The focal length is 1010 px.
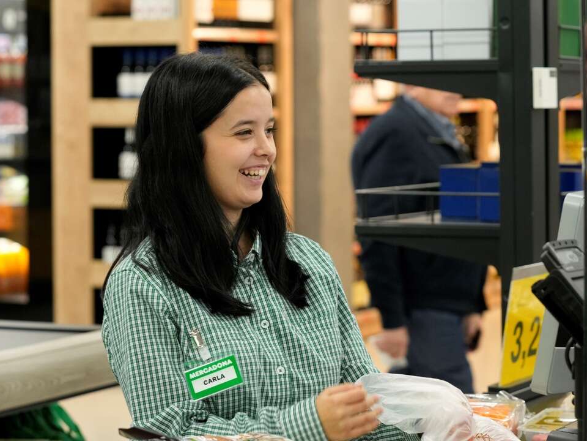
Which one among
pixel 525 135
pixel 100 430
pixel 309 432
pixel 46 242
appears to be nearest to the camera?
pixel 309 432

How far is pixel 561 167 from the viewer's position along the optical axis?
2.67 meters

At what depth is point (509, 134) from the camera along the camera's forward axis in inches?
92.4

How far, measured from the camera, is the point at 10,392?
2905mm

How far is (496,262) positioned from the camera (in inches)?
96.0

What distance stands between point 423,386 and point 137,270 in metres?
0.49

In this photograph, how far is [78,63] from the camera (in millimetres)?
5824

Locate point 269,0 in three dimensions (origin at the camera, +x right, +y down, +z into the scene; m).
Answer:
(-0.15, -1.38, 6.37)

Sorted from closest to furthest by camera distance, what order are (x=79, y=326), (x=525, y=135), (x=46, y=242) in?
(x=525, y=135)
(x=79, y=326)
(x=46, y=242)

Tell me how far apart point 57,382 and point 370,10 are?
5.26 meters

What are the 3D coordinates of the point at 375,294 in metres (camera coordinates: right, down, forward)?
(0.31, 0.28, 3.78)

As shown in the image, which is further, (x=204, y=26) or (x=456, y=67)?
(x=204, y=26)

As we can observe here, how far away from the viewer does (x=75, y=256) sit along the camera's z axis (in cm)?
594

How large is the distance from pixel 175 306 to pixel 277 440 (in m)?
0.28

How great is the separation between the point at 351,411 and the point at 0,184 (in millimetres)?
5395

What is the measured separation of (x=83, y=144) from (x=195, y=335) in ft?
14.6

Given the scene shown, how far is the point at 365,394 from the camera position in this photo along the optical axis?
1.50 meters

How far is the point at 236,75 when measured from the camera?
1700 mm

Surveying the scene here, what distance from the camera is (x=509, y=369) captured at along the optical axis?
201 cm

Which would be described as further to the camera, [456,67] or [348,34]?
[348,34]

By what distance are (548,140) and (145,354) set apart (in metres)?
1.24

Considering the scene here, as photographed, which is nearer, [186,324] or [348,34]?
[186,324]

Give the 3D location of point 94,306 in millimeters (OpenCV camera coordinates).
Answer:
(-1190, 514, 6058)
